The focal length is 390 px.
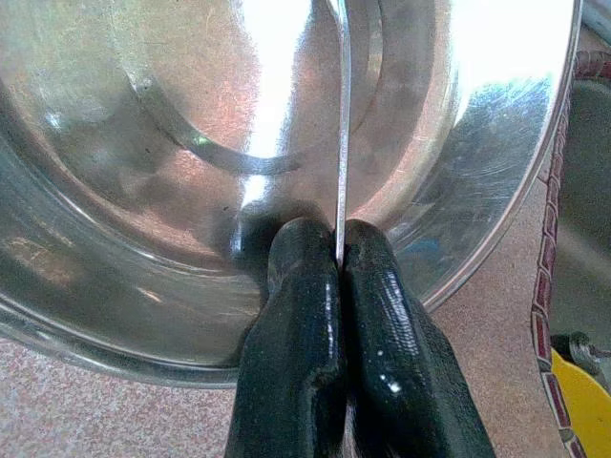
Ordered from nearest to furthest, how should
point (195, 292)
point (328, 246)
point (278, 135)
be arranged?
point (328, 246) → point (195, 292) → point (278, 135)

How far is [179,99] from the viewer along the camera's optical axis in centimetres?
11.1

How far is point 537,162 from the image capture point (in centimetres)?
13.2

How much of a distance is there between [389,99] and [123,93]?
0.286ft

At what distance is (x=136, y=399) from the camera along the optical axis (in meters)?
0.089

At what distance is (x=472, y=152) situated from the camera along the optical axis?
0.137 metres

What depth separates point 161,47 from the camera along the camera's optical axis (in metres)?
0.106

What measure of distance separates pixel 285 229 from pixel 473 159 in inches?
3.23

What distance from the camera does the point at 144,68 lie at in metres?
0.106

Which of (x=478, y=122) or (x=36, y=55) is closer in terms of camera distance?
(x=36, y=55)

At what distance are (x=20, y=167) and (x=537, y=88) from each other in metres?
0.159

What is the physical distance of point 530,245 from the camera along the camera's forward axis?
6.27 inches

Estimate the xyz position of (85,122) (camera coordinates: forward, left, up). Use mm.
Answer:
(100, 58, 28)

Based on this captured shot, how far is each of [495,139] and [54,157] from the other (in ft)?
0.447

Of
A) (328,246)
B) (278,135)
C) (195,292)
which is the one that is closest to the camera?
(328,246)

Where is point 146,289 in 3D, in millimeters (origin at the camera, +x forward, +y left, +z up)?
(97, 41, -15)

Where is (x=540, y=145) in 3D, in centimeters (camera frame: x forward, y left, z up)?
(13.3, -8.1, 2.9)

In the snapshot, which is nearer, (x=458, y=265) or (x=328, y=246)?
(x=328, y=246)

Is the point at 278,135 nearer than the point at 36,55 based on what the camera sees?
No

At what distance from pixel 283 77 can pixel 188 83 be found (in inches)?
1.15

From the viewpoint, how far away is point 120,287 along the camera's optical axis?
94 millimetres

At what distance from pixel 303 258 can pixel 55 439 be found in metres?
0.071

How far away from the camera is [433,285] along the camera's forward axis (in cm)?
12.2
